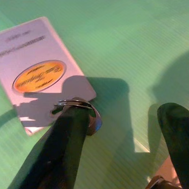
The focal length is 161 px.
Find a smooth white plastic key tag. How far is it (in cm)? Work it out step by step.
Pixel: (31, 59)
Endpoints: (3, 88), (70, 53)
Apparent size = √((70 - 3)² + (88 - 53)²) = 76 px
Actual size ≈ 5.5 cm
Distance = focal length · actual size / apparent size = 161 · 5.5 / 76 = 11.7 cm
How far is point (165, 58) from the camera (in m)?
0.145
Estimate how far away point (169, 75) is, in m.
0.138
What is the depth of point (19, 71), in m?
0.121
